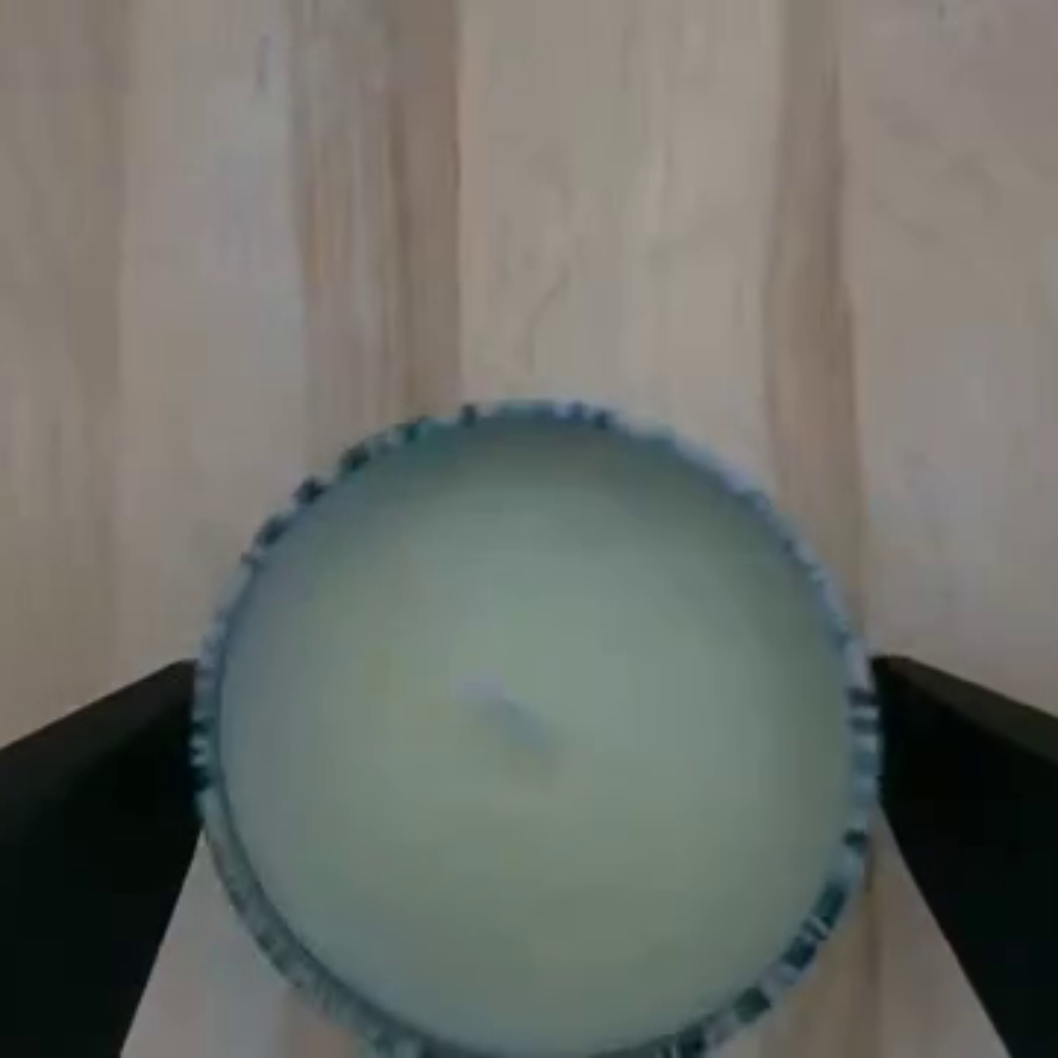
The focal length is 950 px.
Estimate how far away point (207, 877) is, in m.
0.12
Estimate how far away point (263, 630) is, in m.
0.10
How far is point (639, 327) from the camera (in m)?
0.12
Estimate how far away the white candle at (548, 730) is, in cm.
9.2
